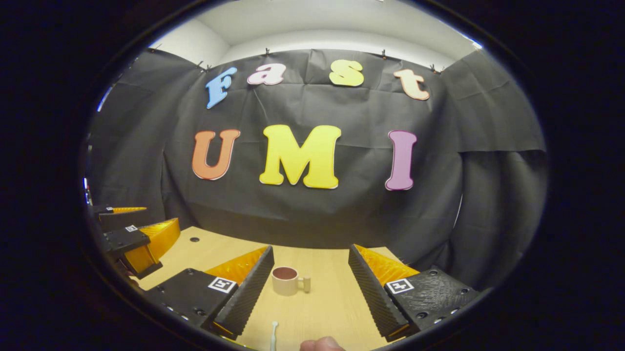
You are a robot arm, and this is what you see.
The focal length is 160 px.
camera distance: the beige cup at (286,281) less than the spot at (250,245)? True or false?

True.

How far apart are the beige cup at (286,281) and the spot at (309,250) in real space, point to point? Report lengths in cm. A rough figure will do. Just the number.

35

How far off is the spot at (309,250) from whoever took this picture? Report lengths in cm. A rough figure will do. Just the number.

67

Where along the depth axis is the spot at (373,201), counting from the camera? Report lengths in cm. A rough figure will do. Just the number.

67

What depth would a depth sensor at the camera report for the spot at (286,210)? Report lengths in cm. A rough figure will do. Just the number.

68

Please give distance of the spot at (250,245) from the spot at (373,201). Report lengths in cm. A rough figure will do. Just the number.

62

